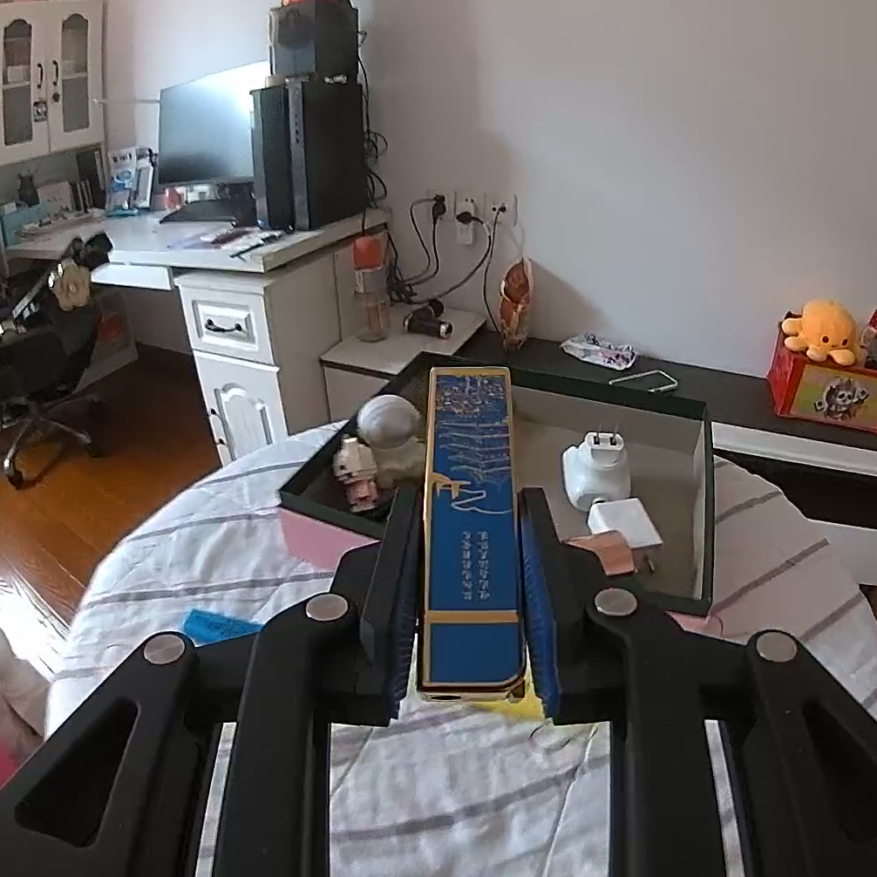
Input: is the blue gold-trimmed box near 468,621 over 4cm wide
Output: no
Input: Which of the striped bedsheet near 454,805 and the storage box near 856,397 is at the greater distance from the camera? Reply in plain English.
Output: Probably the storage box.
